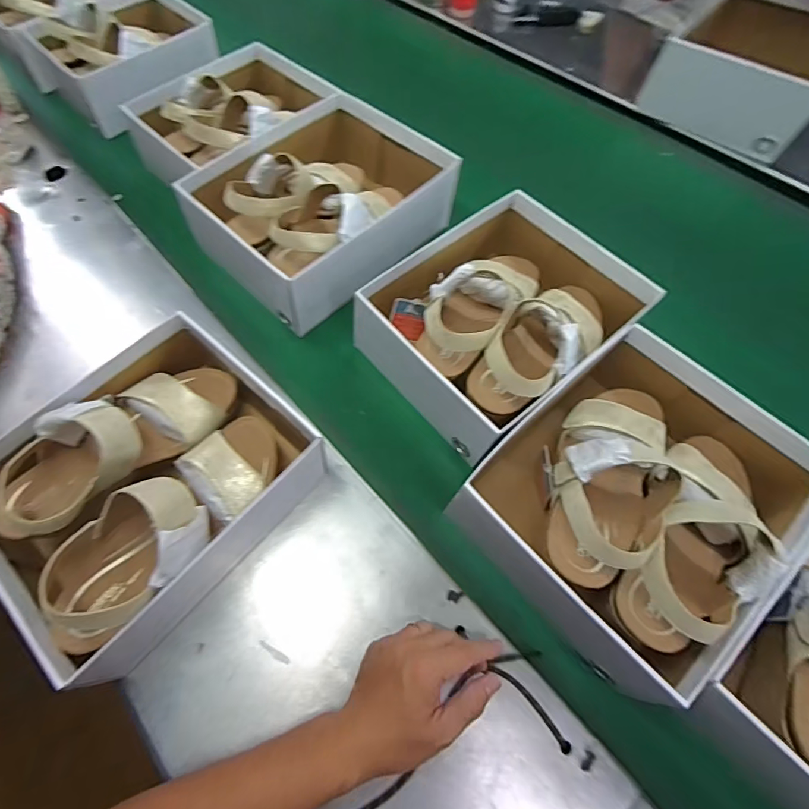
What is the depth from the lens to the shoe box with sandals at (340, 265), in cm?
61.4
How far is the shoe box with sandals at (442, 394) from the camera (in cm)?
52.5
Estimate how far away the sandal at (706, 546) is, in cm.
39.6
